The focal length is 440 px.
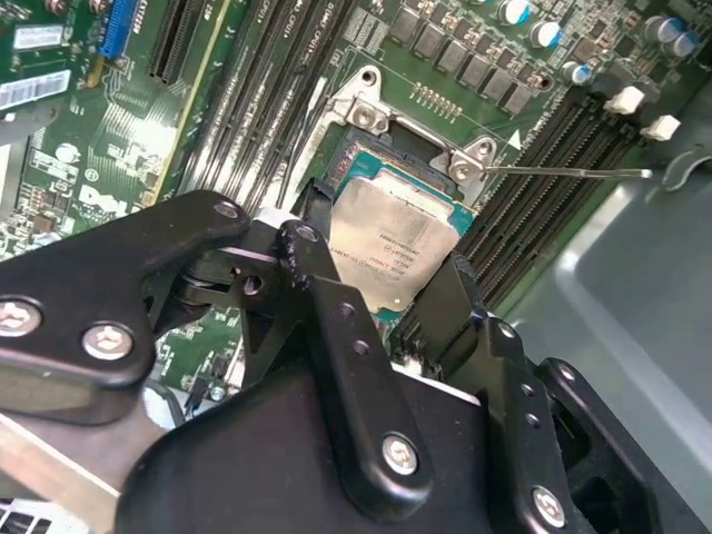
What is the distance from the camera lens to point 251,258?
104 millimetres

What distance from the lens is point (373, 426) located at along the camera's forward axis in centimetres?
6.5

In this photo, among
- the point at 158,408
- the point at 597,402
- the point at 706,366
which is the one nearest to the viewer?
the point at 597,402

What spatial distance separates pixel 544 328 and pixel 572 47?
0.119 m

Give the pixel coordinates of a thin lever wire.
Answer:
[567, 171]

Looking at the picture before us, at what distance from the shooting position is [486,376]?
10.4 centimetres

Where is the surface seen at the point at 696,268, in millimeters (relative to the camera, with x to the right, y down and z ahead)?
(120, 2, 152)

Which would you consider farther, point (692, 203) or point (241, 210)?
point (692, 203)

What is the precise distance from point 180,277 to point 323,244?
0.118 ft

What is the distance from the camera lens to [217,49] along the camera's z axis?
0.141m

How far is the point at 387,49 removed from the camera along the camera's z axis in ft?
0.537

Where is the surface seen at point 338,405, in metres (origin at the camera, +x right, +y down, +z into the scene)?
(-0.002, 0.022, 0.069)

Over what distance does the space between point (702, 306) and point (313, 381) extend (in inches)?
5.50

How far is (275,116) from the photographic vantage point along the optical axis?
0.173 metres

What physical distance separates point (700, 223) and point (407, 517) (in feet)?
0.526

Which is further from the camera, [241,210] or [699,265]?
[699,265]

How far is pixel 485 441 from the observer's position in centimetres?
8.4

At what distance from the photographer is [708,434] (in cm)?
12.7
